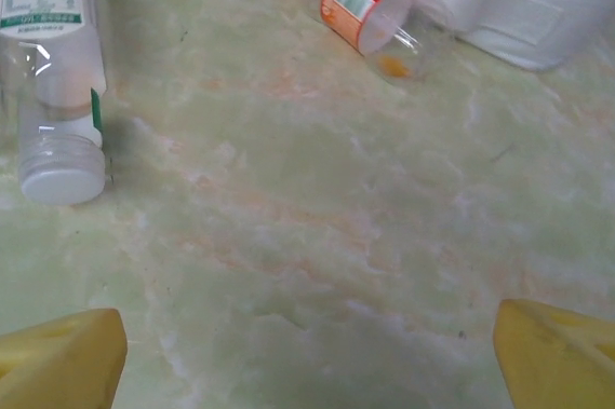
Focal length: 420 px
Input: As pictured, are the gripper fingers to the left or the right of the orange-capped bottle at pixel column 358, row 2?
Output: left
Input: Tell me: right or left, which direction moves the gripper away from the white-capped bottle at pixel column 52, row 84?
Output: right
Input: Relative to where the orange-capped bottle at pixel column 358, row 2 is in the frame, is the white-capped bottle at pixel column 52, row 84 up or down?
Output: down
